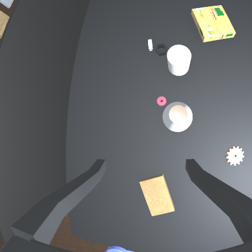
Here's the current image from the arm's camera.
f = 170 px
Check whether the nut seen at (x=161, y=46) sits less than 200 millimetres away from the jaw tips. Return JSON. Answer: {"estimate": false}
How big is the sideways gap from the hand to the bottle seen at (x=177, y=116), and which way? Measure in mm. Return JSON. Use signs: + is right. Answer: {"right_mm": 51}
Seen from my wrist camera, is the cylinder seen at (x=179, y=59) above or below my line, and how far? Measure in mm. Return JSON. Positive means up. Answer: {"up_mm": 140}
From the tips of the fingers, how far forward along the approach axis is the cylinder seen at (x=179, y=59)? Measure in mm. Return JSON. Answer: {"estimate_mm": 244}
